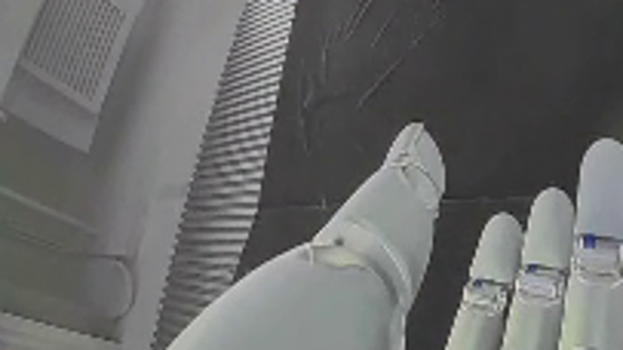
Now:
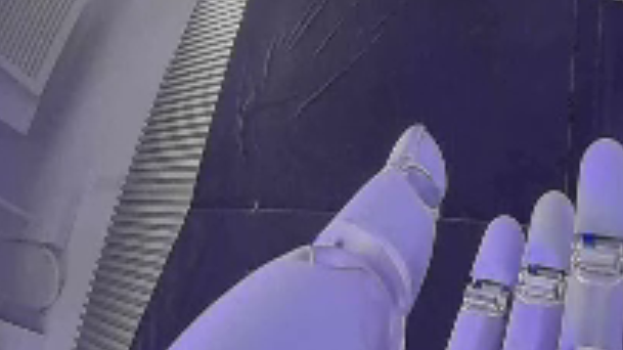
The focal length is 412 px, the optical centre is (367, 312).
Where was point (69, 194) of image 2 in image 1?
[134, 206]
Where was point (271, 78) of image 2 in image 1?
[331, 72]
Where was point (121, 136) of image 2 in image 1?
[182, 144]
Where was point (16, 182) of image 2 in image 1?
[82, 200]
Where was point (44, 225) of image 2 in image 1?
[113, 238]
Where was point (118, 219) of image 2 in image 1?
[186, 226]
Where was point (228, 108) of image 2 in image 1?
[289, 107]
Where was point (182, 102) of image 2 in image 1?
[241, 105]
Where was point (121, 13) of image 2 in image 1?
[170, 25]
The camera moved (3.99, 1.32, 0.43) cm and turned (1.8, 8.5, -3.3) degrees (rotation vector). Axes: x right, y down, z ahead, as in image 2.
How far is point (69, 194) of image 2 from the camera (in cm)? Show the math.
In image 1: (134, 206)
Lens distortion: too large to triangulate
Depth ≈ 144.2 cm
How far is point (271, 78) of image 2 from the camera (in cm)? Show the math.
In image 1: (331, 72)
Lens distortion: too large to triangulate
Depth ≈ 112.5 cm
